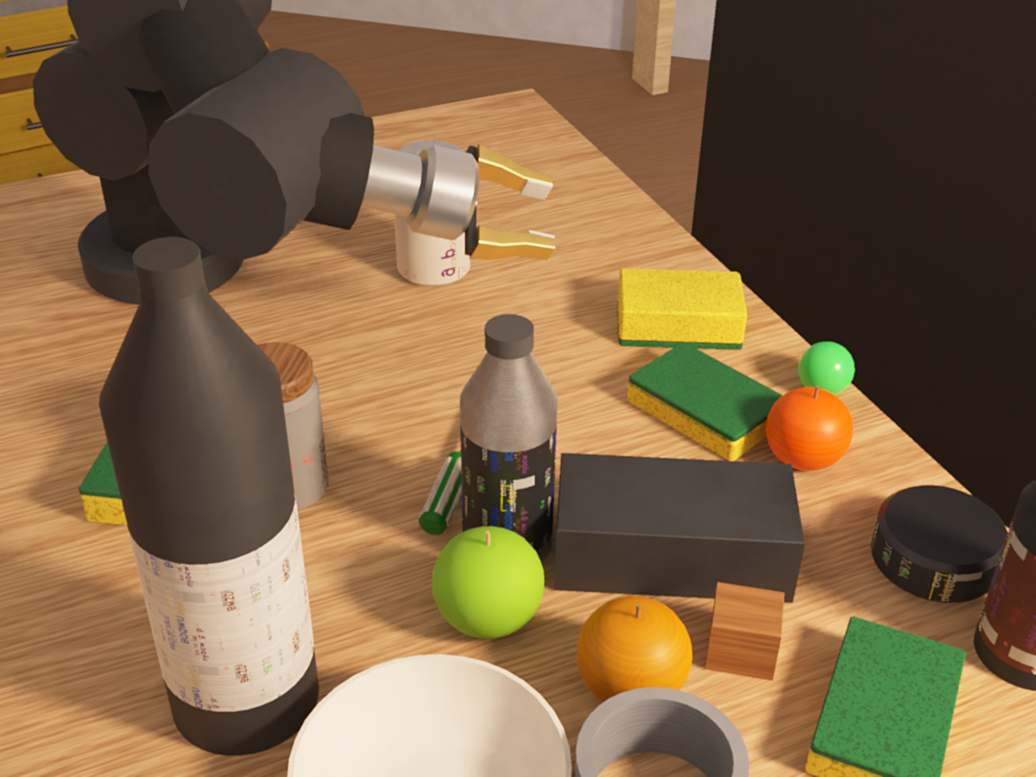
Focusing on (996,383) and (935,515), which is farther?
(996,383)

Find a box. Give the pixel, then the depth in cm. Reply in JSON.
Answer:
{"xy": [676, 526], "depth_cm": 81.9}

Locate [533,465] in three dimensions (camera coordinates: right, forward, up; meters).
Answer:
(0.009, 0.808, -0.049)

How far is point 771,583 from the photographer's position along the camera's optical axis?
832 millimetres

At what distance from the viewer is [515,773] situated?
72.4 cm

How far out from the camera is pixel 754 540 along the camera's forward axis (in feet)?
2.658

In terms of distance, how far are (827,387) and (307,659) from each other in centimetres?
47.0

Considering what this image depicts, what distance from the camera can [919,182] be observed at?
50.07 inches

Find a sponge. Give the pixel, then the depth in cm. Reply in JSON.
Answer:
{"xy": [704, 400], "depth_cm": 97.3}

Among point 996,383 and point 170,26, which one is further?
point 996,383

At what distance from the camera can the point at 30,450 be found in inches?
37.66

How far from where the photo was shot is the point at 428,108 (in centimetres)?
143.0

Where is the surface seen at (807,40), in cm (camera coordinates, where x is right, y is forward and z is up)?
(31.1, 138.1, 37.4)

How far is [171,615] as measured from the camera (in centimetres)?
67.7

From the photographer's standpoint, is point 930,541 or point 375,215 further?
point 375,215

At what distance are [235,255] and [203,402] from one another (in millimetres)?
311

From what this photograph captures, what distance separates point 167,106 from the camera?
1.022 m

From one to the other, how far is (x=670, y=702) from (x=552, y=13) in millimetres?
2964

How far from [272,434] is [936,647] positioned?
42.4 centimetres
